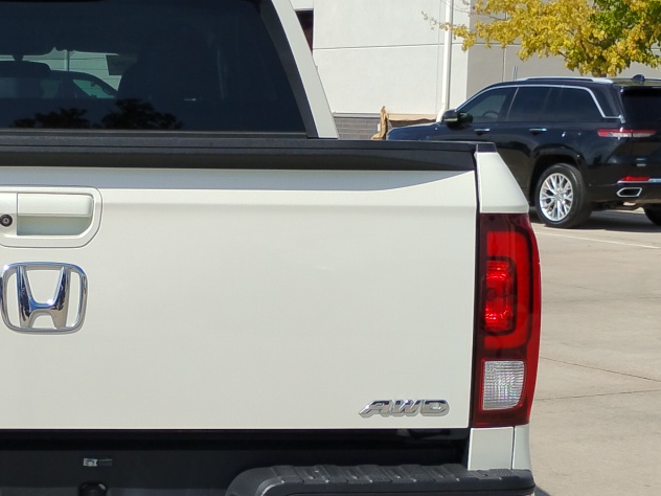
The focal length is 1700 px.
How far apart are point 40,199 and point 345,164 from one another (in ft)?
2.18

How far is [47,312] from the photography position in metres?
3.58

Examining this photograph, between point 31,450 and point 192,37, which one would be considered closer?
point 31,450

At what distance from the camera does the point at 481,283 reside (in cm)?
383

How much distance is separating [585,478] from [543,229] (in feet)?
45.9

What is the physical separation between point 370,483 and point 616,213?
22084 millimetres

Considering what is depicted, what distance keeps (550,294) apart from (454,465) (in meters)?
10.8

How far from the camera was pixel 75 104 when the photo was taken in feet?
16.0

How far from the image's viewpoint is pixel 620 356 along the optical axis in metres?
11.4

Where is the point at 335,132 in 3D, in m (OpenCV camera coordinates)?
(0.01, -0.31, 4.60)

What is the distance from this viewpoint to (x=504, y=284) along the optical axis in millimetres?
3869

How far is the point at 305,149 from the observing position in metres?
3.66

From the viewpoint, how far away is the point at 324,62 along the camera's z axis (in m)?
36.1

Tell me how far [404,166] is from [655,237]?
57.4 feet

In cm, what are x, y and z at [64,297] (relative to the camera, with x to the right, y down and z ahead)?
(-57, 10, 359)

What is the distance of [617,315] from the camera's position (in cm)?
1348

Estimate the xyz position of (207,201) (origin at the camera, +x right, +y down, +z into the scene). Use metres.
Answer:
(-0.26, -0.10, 3.65)

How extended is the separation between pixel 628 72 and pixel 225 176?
29597mm

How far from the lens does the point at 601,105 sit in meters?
21.1
